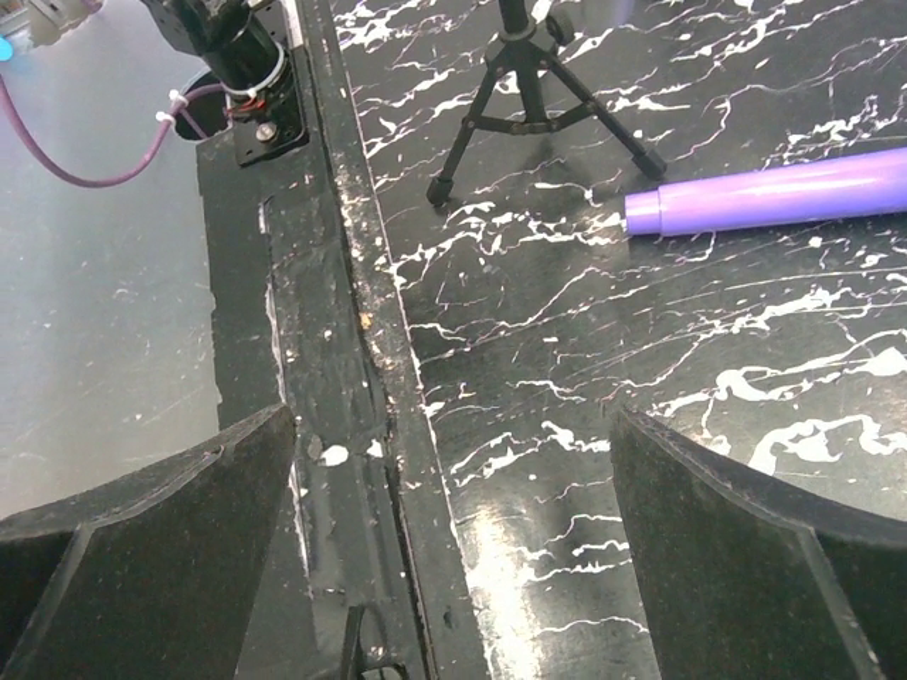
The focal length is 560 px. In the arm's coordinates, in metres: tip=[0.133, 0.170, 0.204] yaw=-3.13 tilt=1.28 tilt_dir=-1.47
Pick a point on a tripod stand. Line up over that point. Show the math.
Tripod stand: at (525, 50)
Spot straight below the gripper: (544, 506)
Gap right in the picture ≈ 0.018 m, after correcting for the viewing angle (in raw pixels, the point is left of the landing spot)
Gap up in the picture ≈ 0.255 m
Picture right, in the arm's axes = (cos(yaw), sin(yaw)) = (cos(-3.13), sin(-3.13)) = (-1.000, -0.012)
Picture up, in the arm's axes = (-sin(yaw), cos(yaw)) = (0.012, -1.000)
Move = gap right · picture right + gap up · picture up = 0.018 · (-1.000, -0.012) + 0.255 · (0.012, -1.000) = (-0.015, -0.255) m
New position = tip + move = (0.133, 0.170) + (-0.015, -0.255) = (0.118, -0.085) m
Length of the move = √((-0.015)² + (-0.255)²) = 0.255 m
Lined up already (within 0.02 m)? 0.255 ≥ 0.02, so no
